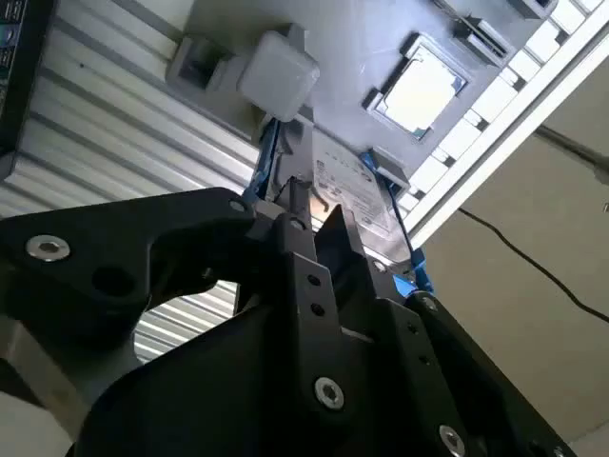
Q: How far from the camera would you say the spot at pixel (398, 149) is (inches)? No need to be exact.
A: I'd estimate 13 in.
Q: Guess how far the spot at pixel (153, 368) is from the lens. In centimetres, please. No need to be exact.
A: Roughly 6 cm.
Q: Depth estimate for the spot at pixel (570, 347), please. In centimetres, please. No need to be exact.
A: About 184 cm from the camera.
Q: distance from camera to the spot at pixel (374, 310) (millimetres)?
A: Roughly 102 mm.
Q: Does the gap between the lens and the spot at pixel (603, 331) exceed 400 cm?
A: No.
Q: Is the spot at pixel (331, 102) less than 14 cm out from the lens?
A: No.
